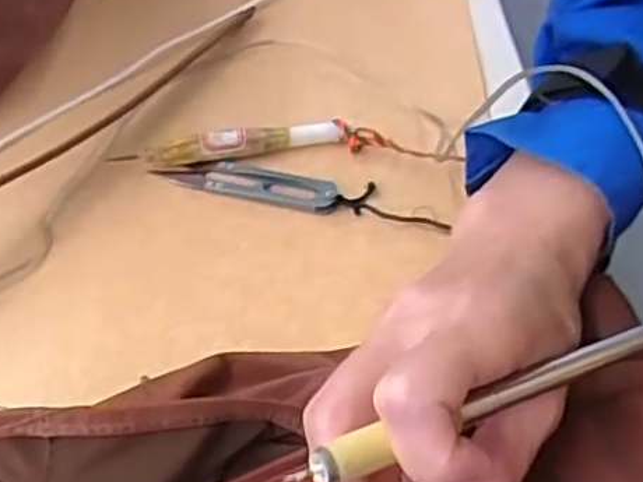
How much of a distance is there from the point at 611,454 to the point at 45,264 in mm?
266

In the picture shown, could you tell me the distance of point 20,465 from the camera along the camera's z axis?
0.258m

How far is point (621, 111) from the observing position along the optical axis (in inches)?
13.03

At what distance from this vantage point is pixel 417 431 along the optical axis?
0.715 feet

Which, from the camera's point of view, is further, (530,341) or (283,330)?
(283,330)

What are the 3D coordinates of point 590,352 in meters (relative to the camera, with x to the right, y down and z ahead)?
(0.084, 0.036, 0.269)

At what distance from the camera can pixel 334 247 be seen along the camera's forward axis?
0.410m

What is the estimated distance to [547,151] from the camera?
32.4 centimetres

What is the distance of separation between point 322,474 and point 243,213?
223 millimetres

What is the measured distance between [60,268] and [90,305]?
0.029 m

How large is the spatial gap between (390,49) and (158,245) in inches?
7.89

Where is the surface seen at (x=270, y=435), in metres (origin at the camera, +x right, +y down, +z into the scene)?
(-0.018, 0.070, 0.292)

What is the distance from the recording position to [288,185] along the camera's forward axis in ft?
1.422

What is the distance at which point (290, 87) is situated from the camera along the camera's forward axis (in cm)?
50.1

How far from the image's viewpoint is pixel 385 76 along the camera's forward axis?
504 millimetres

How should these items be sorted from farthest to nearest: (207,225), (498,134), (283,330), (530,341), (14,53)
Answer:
1. (14,53)
2. (207,225)
3. (283,330)
4. (498,134)
5. (530,341)

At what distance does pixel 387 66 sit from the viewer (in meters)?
0.508

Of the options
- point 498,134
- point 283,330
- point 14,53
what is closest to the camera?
point 498,134

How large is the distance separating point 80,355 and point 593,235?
0.220 metres

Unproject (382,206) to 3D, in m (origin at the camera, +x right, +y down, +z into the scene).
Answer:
(0.030, -0.018, 0.428)

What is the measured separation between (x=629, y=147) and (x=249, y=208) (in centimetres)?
18.6

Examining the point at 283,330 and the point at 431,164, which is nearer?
the point at 283,330

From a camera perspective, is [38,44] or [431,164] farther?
[38,44]
